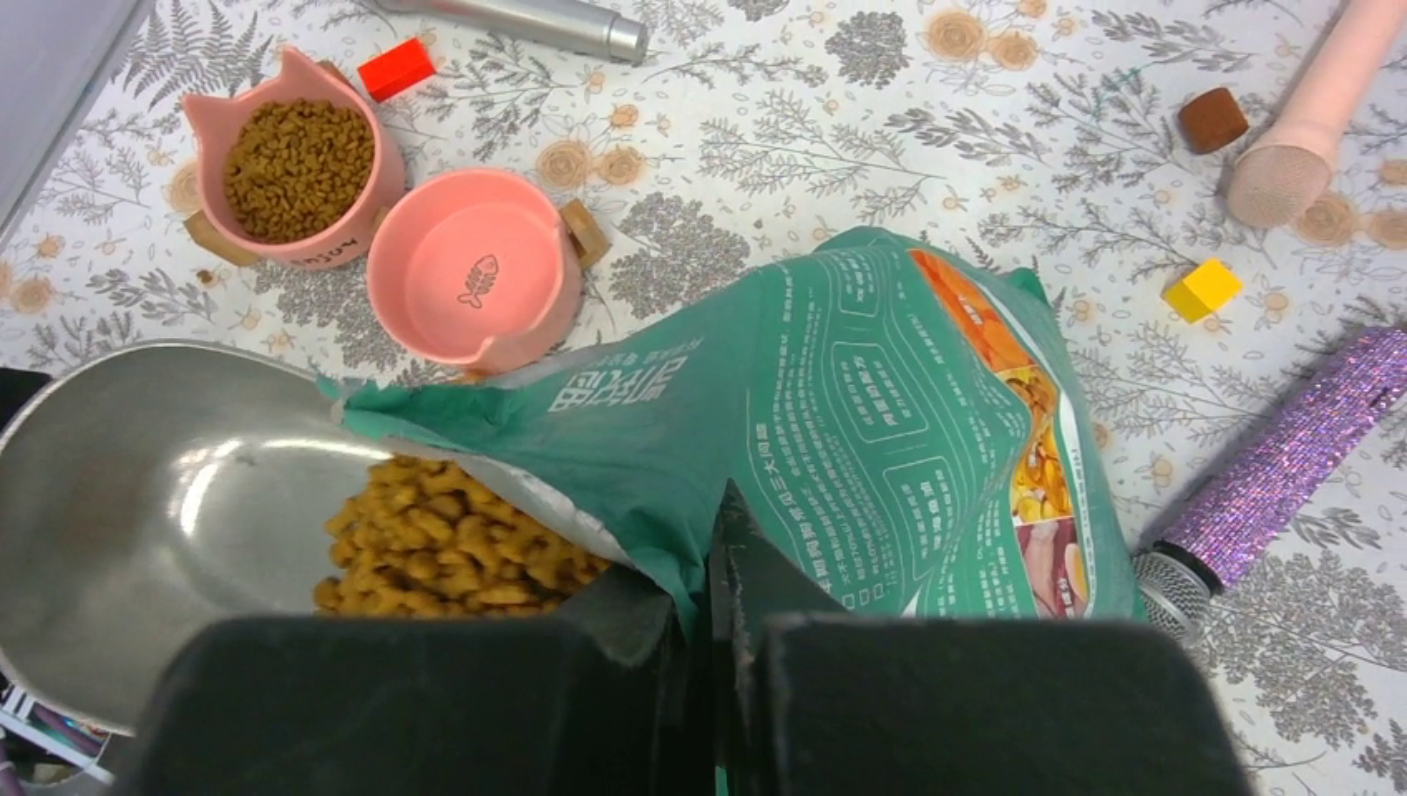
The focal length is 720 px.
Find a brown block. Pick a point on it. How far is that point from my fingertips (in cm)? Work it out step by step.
Where the fingertips would meet: pixel (706, 494), depth ≈ 14.9 cm
Brown block: pixel (1213, 120), depth ≈ 44.8 cm
Forward = object depth − fingertip depth = 44.8 − 14.9 = 29.9 cm
Right of the fingertips ≈ 31.8 cm
Down from the fingertips ≈ -19.9 cm
Straight-line distance = √(forward² + right² + down²) = √(29.9² + 31.8² + (-19.9)²) = 48.0 cm
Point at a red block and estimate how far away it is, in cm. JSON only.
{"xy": [397, 67], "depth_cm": 51.8}
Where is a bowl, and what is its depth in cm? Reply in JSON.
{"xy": [472, 264], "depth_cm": 46.7}
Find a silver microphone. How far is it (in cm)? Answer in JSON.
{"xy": [613, 40], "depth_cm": 49.7}
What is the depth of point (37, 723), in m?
0.457
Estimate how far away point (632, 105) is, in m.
0.510
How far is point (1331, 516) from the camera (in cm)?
41.4
